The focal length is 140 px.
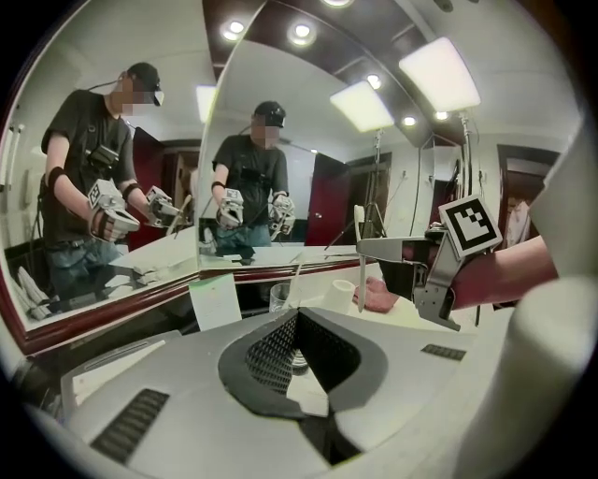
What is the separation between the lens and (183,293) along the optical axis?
9.32 inches

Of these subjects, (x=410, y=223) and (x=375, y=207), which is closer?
(x=375, y=207)

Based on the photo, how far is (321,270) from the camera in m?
0.438

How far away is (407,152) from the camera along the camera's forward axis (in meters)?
1.213

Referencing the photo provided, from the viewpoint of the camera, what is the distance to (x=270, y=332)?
7.1 centimetres

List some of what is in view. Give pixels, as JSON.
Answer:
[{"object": "toothbrush", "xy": [362, 284]}, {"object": "cup", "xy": [278, 297]}]

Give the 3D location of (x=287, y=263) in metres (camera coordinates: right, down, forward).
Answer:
(-0.023, 0.075, 0.390)

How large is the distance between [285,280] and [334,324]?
1.030ft

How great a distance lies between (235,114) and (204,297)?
1950mm

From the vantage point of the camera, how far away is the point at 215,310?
0.239m

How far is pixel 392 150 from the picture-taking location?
1.381 m

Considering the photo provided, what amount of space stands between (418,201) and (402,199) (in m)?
0.187

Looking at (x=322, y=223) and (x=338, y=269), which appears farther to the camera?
(x=322, y=223)

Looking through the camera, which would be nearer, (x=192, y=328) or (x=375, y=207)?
(x=192, y=328)

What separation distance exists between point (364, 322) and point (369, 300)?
437mm

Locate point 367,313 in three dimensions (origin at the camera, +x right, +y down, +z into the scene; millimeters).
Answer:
(231, 247, 389)

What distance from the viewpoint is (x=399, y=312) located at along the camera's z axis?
1.288 ft

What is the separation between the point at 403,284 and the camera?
179 millimetres
